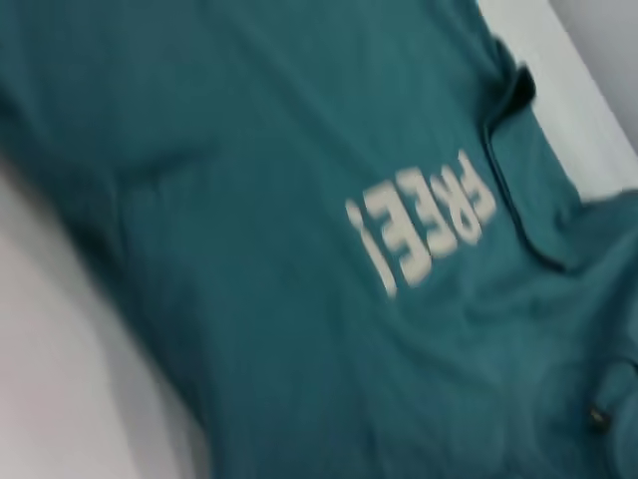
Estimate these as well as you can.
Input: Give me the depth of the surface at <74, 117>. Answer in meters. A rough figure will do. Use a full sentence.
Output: In camera coordinates, the surface at <74, 117> has a depth of 0.23 m.
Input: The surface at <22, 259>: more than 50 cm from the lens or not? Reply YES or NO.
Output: NO
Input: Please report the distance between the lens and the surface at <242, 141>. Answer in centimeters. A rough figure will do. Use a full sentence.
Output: The distance between the lens and the surface at <242, 141> is 29 cm.
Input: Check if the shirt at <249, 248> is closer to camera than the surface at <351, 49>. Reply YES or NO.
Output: YES
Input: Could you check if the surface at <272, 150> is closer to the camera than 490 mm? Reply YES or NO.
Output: YES
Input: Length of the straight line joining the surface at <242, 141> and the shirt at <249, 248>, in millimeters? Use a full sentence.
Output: The Euclidean distance from the surface at <242, 141> to the shirt at <249, 248> measures 56 mm.
